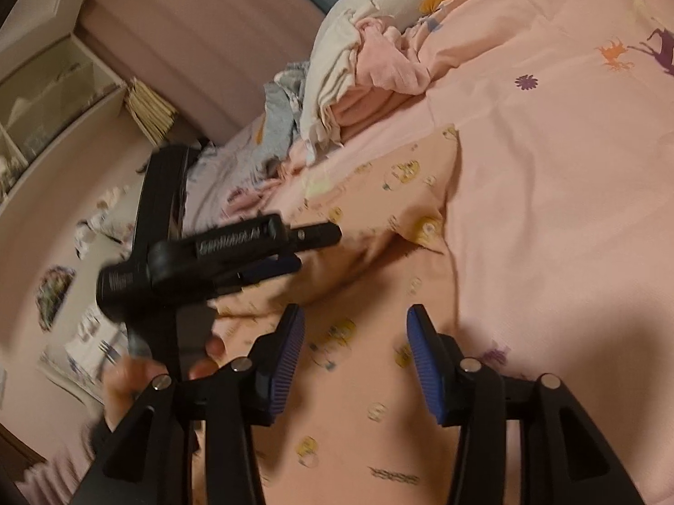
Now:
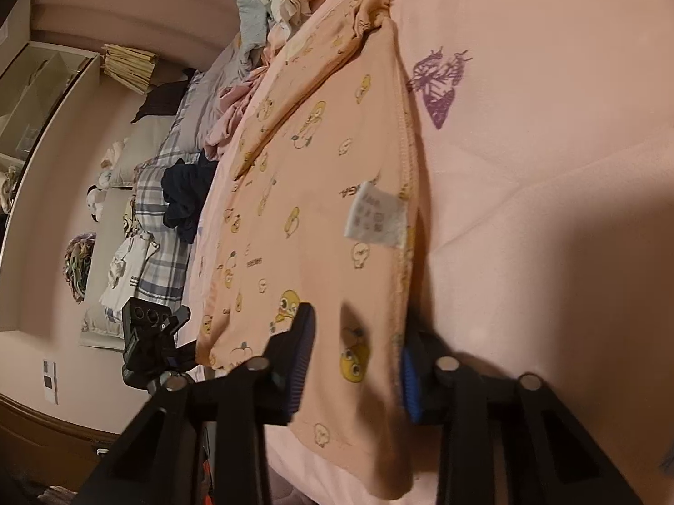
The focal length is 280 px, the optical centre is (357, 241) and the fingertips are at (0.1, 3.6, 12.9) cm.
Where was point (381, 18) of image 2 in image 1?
[434, 238]
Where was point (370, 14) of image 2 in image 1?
[418, 221]
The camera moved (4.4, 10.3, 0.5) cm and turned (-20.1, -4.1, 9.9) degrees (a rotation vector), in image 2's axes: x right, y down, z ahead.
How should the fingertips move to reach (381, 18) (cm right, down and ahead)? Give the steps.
Same point in image 1: (434, 238)
Lens distortion: too large to triangulate
Depth by eye ~ 17.1 cm
Right of the camera ~ 2.0 cm
Down from the camera ~ -17.9 cm
Offset = (right, down, depth) - fingertips = (2.0, -17.9, 17.1) - (0.1, 3.6, 12.9) = (1.9, -21.5, 4.2) cm
Would closing now pinch that exact spot? no
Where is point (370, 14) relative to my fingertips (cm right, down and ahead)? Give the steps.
Same point in image 1: (418, 221)
Lens distortion: too large to triangulate
Depth by eye ~ 18.5 cm
Right of the camera ~ 1.2 cm
Down from the camera ~ -20.0 cm
Offset = (right, down, depth) - fingertips = (1.2, -20.0, 18.5) - (0.1, 3.6, 12.9) = (1.1, -23.6, 5.6) cm
Would closing now pinch that exact spot? no
